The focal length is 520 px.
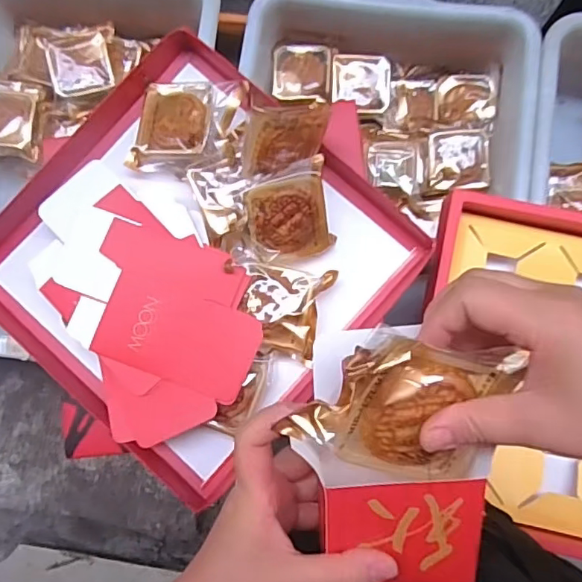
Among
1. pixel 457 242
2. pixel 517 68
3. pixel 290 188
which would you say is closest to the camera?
pixel 290 188

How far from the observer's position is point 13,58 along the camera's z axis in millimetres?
772

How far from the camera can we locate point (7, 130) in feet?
2.350

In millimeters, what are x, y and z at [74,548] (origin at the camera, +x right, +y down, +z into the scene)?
(-415, 493, 1007)

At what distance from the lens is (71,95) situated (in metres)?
0.723

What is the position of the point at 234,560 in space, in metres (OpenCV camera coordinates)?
(-0.031, 0.146, 0.285)

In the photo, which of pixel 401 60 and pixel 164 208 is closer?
pixel 164 208

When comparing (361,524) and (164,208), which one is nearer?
(361,524)

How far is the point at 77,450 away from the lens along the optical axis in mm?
564

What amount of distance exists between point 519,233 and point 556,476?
0.268 meters

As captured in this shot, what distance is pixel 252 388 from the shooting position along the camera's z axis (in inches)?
20.74

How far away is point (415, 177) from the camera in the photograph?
2.321 ft

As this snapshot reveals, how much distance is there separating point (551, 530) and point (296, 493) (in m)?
0.358

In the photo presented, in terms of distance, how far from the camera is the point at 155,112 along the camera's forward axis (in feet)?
1.802

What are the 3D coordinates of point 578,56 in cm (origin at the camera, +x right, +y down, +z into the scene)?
(41.7, -34.1, 75.9)

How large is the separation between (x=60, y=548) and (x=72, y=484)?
0.650 feet

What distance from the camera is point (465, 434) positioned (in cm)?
25.3

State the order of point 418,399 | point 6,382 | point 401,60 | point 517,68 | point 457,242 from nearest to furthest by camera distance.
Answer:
point 418,399 < point 457,242 < point 517,68 < point 401,60 < point 6,382

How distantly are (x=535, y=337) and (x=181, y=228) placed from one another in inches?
15.25

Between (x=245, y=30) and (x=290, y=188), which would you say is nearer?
(x=290, y=188)

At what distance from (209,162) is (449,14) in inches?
15.82

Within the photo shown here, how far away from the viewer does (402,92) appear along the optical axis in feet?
2.458

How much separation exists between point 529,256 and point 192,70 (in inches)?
16.93
